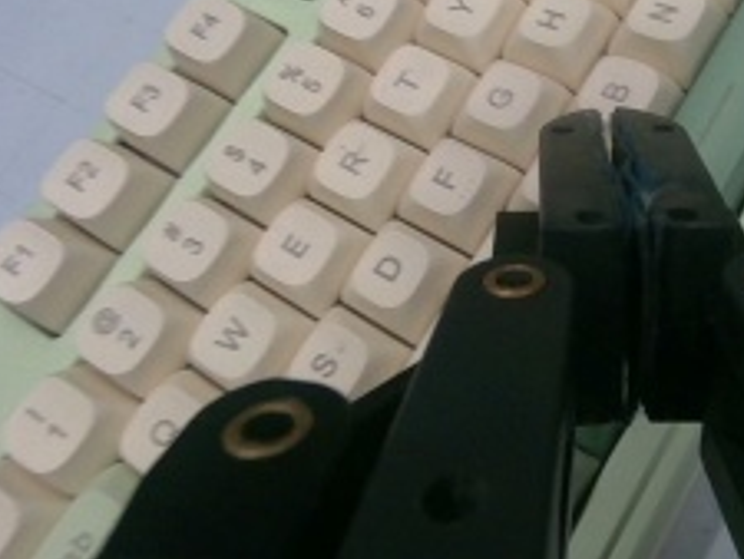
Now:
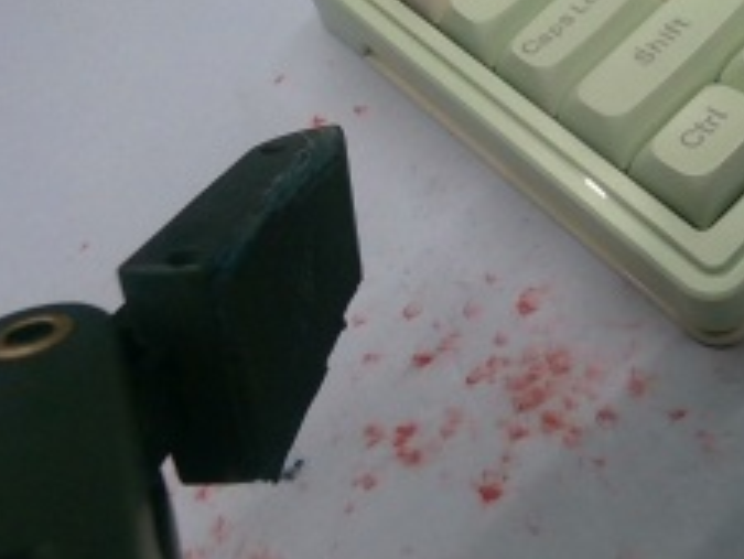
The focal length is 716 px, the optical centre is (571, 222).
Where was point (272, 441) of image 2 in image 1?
on the gripper
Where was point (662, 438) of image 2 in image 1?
out of view
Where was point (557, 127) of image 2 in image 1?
out of view
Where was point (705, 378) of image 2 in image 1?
out of view
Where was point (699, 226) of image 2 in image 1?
out of view
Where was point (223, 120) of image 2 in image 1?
out of view
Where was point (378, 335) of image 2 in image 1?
out of view
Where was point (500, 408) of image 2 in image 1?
out of view
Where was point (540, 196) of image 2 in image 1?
out of view
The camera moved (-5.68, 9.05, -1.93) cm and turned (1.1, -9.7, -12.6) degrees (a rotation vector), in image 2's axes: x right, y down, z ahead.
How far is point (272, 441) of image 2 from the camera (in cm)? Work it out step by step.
Match in image 1: it moves with the camera, so can't triangulate
Depth by eye ≈ 8.0 cm
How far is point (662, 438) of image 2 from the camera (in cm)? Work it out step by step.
Match in image 1: out of view, so can't triangulate
Depth by eye ≈ 12.7 cm
